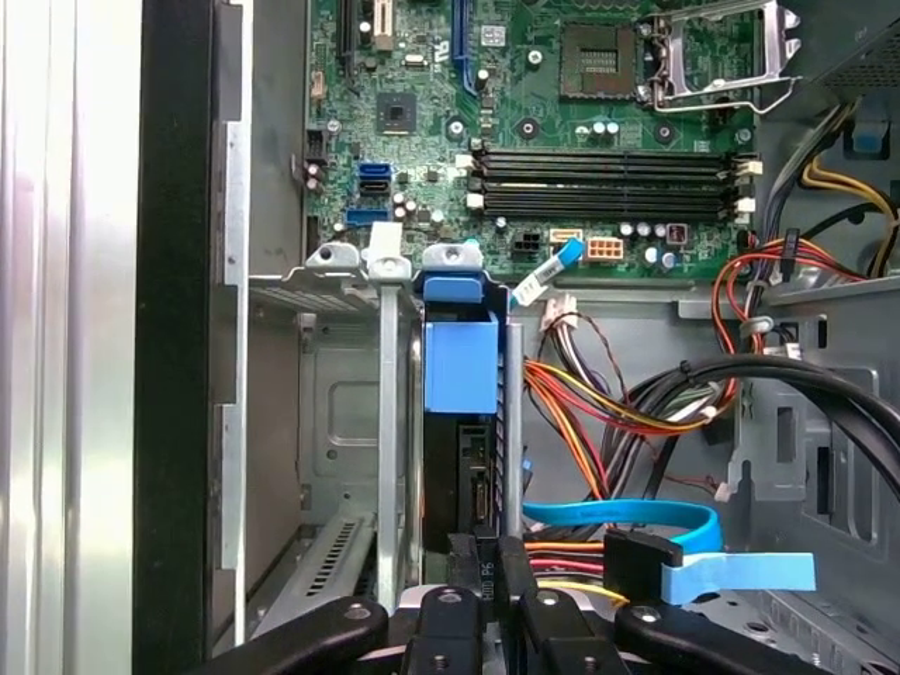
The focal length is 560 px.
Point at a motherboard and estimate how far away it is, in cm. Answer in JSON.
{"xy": [492, 123], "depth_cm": 30.0}
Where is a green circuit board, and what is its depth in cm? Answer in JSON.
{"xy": [414, 76], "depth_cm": 30.0}
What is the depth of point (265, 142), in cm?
23.5
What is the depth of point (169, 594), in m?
0.141
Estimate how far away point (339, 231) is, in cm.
29.5
